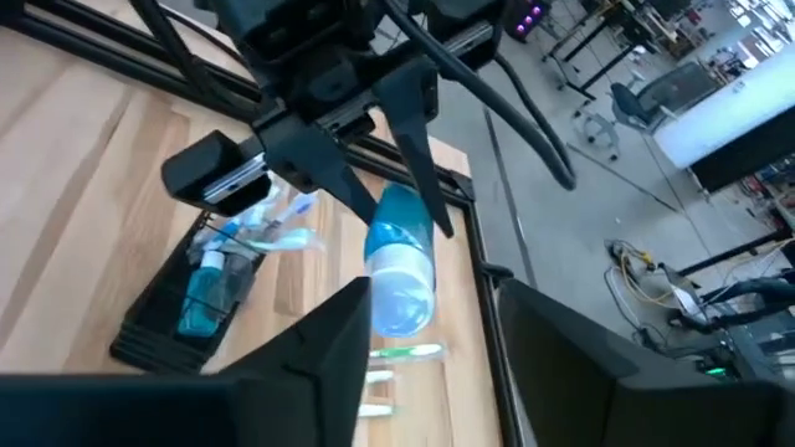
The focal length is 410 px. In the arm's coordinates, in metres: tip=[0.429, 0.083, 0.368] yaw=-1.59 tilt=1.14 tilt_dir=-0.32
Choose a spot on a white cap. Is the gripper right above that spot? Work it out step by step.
White cap: at (214, 256)
Going straight down, the gripper lands at: (420, 304)
Error right in the picture: about -0.031 m
Error up in the picture: about 0.196 m
Picture right, in the arm's axes = (cos(yaw), sin(yaw)) = (cos(-1.59), sin(-1.59)) = (-0.019, -1.000)
Picture up, in the arm's axes = (-sin(yaw), cos(yaw)) = (1.000, -0.019)
Move = error right * picture right + error up * picture up = -0.031 * (-0.019, -1.000) + 0.196 * (1.000, -0.019) = (0.197, 0.027) m
Goal = tip + move = (0.429, 0.083) + (0.197, 0.027) = (0.626, 0.110) m
Length of the move = sqrt(0.197^2 + 0.027^2) = 0.199 m
Lined up (within 0.02 m)? 0.199 >= 0.02, so no
